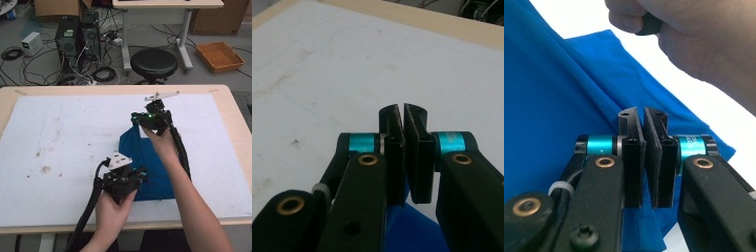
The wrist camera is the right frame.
Input: In this photo, does the surface at [538, 202] lie less than 10 centimeters from the point the shot was taken from?
Options: No | Yes
Output: Yes
Input: i need the depth for the surface at [746, 59]
Options: 19.9 centimeters | 10.8 centimeters
Output: 10.8 centimeters
Input: Depth estimate for the surface at [520, 208], please.
Options: 5.6 centimeters | 3.5 centimeters
Output: 5.6 centimeters
Input: Report the depth value at the surface at [526, 215].
Options: 5.4 centimeters | 12.1 centimeters | 8.1 centimeters | 3.6 centimeters
Output: 5.4 centimeters
